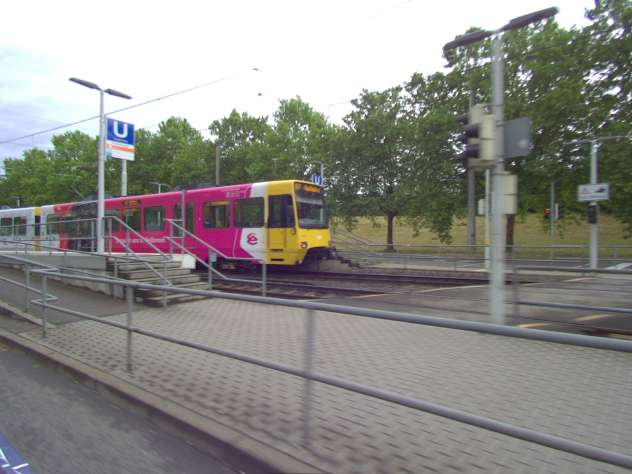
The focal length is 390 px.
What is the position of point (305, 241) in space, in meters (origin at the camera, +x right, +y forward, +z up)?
(-0.36, 14.16, -0.15)

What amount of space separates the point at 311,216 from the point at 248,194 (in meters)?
2.78

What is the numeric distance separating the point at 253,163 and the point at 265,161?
4.81 ft

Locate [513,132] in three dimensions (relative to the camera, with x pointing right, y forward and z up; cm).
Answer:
(264, 538, 137)

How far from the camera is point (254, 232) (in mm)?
14689

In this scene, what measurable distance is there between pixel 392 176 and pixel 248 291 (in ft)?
81.0

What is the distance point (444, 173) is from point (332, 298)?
68.7 feet

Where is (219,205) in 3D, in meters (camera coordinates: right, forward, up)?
(-4.61, 18.57, 1.44)

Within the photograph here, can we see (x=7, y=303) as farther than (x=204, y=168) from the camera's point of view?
No

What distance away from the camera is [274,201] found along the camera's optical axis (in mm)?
14275

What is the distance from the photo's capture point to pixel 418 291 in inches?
419

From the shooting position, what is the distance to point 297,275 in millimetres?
14318

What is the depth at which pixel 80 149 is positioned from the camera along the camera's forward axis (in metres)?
60.1

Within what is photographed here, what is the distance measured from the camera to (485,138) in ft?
17.4

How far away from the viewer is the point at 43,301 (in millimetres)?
7855

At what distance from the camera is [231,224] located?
50.2 feet

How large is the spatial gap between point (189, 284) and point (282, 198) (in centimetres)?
597

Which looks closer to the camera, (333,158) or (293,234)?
(293,234)

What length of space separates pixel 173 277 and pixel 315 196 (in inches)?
311

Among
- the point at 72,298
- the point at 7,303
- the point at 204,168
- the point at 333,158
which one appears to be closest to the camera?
the point at 7,303

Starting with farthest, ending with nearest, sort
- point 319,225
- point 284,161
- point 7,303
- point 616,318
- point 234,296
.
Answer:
point 284,161, point 319,225, point 234,296, point 7,303, point 616,318

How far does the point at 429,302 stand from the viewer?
806 centimetres
